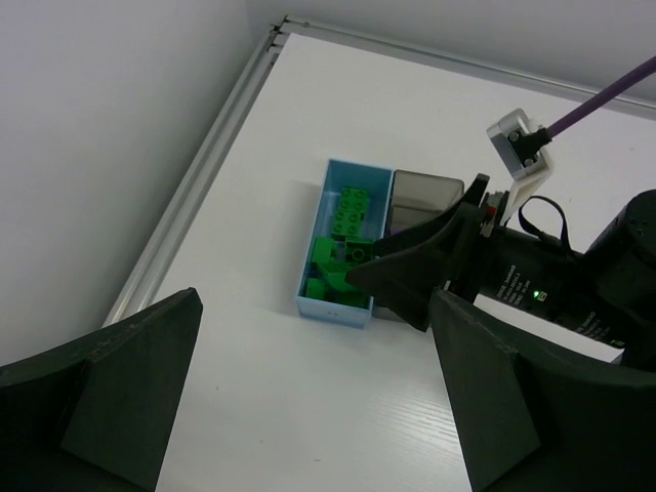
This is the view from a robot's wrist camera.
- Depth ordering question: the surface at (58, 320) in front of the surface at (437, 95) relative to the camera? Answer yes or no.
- Yes
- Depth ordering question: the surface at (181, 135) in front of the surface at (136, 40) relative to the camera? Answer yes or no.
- No
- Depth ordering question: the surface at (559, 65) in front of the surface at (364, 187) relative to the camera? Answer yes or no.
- No
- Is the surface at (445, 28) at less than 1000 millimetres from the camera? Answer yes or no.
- Yes
